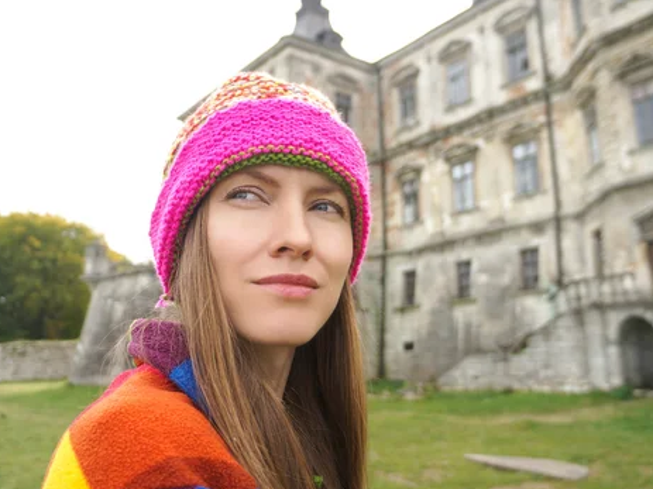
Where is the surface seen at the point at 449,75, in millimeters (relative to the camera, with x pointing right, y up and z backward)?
(4966, 6849, -23219)

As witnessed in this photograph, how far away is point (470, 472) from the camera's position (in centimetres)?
752

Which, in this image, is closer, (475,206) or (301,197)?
(301,197)

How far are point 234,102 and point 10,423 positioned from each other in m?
14.6

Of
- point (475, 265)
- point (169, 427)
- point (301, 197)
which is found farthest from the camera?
point (475, 265)

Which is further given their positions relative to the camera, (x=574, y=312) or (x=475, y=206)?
(x=475, y=206)

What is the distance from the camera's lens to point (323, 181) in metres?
1.68

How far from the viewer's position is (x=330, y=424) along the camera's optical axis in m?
2.01

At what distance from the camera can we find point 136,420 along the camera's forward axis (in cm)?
110

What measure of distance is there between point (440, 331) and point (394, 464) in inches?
543

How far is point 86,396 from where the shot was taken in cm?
2033

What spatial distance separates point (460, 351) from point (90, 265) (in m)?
18.2

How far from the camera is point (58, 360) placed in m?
35.3

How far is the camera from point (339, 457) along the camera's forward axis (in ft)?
6.47

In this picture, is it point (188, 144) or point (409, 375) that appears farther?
point (409, 375)

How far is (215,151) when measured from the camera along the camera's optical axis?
156 centimetres

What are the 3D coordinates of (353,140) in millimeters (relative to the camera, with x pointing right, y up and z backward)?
(84, 327, -1806)

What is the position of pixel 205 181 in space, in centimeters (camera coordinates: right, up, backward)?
(-33, 17, -157)

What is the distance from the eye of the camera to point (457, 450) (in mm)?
9041

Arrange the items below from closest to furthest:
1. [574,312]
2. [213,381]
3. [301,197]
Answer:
[213,381] → [301,197] → [574,312]

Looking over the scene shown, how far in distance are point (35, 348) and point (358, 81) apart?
24.9m

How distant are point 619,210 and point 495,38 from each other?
9.16 meters

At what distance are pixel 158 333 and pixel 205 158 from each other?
1.57ft
